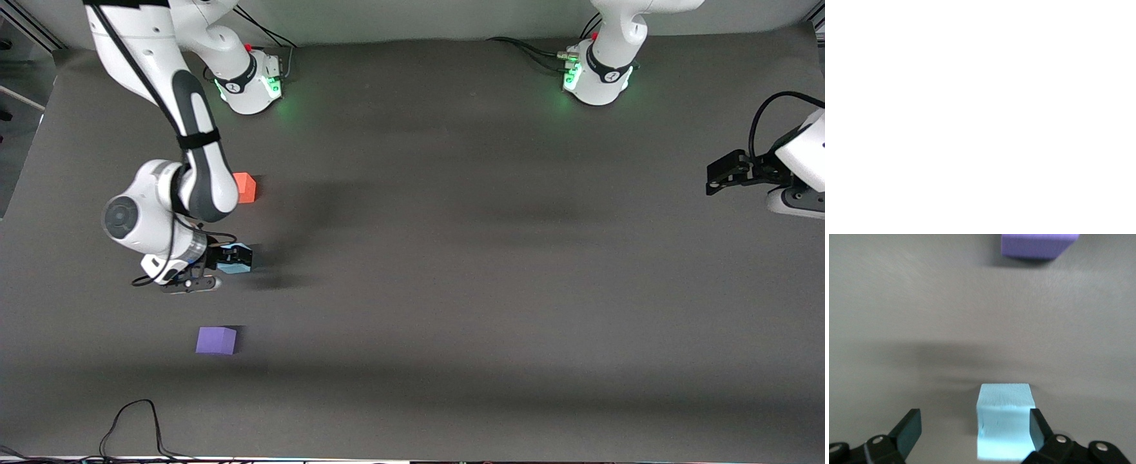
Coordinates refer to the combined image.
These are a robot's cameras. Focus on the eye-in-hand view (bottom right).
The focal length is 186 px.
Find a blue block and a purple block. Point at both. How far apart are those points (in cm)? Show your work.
Blue block: at (1003, 421), depth ≈ 17.8 cm
Purple block: at (1038, 245), depth ≈ 17.4 cm
Offset across the image ≈ 17.0 cm
Depth offset = 17.8 − 17.4 = 0.4 cm
Total distance = √(offset across the image² + depth offset²) = √(17.0² + 0.4²) = 17.0 cm
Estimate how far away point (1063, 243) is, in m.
0.165
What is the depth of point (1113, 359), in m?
0.224
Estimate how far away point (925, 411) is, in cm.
25.4
